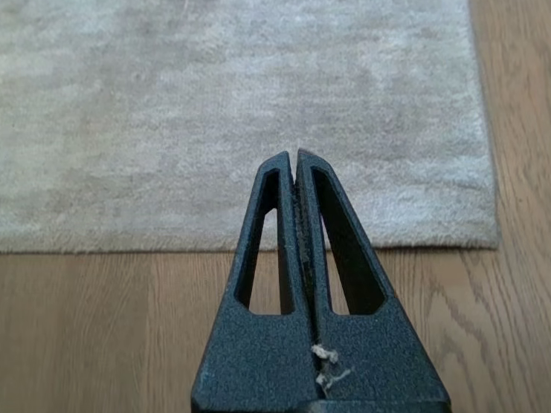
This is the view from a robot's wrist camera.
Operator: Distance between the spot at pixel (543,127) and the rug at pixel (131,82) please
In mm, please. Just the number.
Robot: 644
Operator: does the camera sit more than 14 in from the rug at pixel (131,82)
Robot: Yes
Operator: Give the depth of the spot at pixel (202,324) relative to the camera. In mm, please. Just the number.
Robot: 672
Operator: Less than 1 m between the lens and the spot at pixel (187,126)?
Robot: Yes
